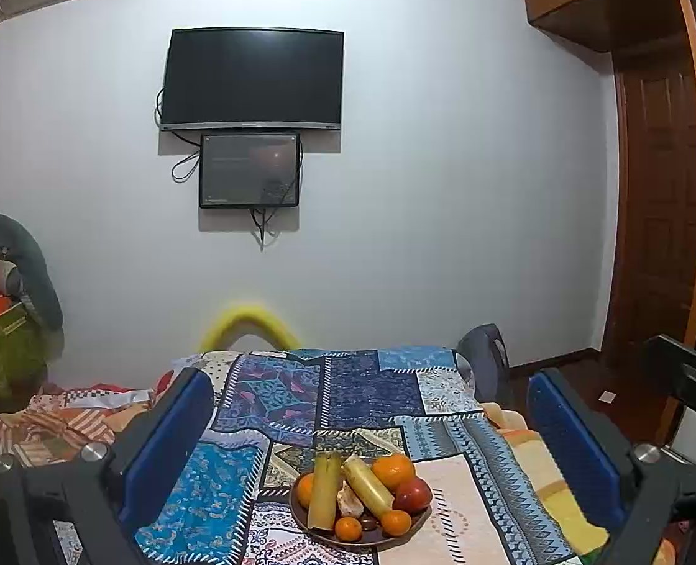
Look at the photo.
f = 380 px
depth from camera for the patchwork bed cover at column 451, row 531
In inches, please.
16.7in
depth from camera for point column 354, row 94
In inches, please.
57.9in
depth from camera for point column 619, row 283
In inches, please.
75.1in
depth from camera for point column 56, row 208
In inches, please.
49.6in
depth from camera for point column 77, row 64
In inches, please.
45.1in
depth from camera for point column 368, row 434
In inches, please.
26.3in
